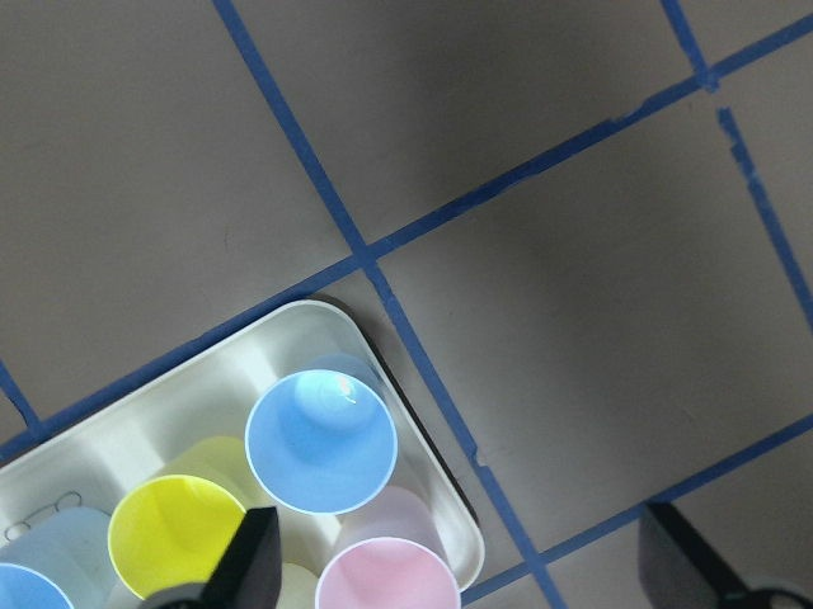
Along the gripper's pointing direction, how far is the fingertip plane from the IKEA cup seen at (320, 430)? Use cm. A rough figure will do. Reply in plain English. Along the tool axis, the IKEA cup seen at (320, 430) sits beyond the tool tip by 21 cm.
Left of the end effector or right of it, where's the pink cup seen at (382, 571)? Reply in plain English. With respect to the fingers, the pink cup seen at (382, 571) is located on the left.
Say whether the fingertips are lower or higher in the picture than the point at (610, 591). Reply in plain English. In the picture, the fingertips appear higher than the point at (610, 591).
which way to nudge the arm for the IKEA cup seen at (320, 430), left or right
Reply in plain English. Measured against the claw, the IKEA cup seen at (320, 430) lies left.
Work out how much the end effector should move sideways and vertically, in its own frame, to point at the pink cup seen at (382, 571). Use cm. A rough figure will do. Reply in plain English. The alignment correction needed for the pink cup seen at (382, 571) in the gripper's frame is 3 cm left and 12 cm down.
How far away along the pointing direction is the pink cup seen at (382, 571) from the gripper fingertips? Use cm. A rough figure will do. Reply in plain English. The remaining forward travel before the fingers are even with the pink cup seen at (382, 571) is 18 cm.
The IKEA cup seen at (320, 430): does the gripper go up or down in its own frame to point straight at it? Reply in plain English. In the tool frame, pointing straight at the IKEA cup seen at (320, 430) requires the gripper to move down.
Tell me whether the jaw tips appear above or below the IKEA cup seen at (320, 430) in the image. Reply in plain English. The jaw tips appear below the IKEA cup seen at (320, 430) in the image.
